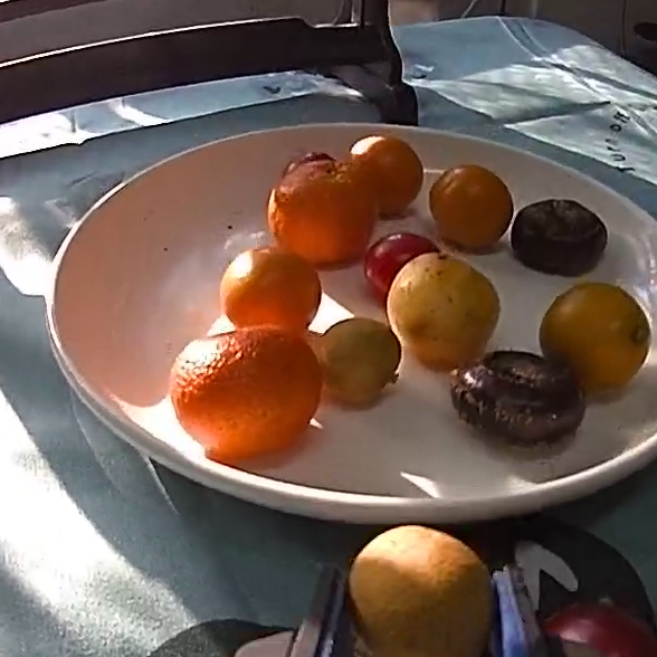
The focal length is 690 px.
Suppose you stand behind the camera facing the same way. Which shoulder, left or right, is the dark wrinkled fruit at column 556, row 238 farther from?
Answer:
Left.
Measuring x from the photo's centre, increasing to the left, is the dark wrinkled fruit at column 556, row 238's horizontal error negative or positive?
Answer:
Negative.
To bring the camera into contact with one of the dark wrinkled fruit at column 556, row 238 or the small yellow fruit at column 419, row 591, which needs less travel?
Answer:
The small yellow fruit.
